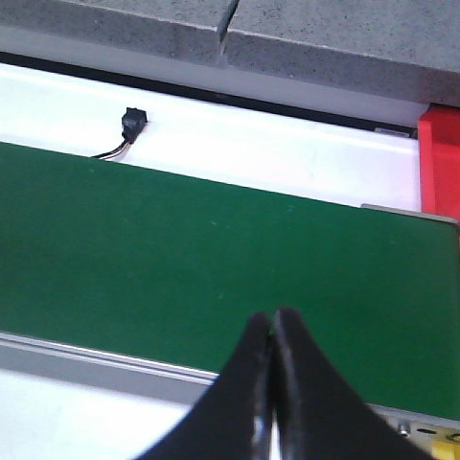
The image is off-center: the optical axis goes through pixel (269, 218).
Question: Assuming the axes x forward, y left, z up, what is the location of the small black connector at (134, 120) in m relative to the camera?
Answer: (0.490, 0.139, 0.102)

